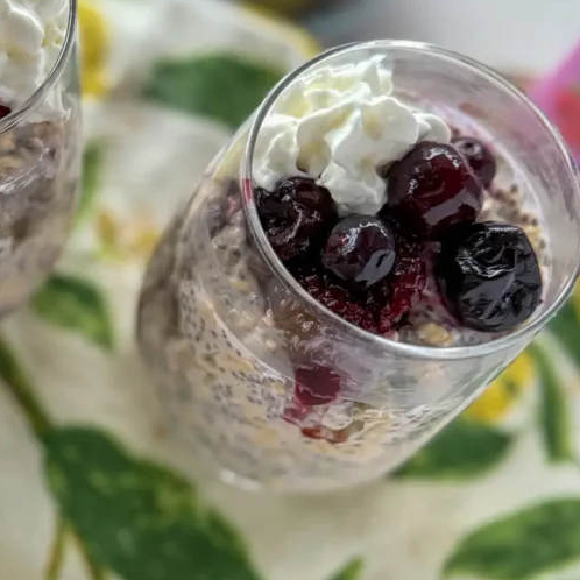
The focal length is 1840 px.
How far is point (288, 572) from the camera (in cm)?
43.7
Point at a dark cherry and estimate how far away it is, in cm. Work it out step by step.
Position in the image: (489, 276)
Edge pixels: (468, 228), (511, 327)
Size in the image = √((511 - 468)² + (327 - 228)²) = 108 px
Real size ≈ 2.2 cm
Distance = focal length × real size / size in the image = 1840 × 2.2 / 108 = 37.5 cm
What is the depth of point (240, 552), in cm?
43.8
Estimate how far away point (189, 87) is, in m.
0.484
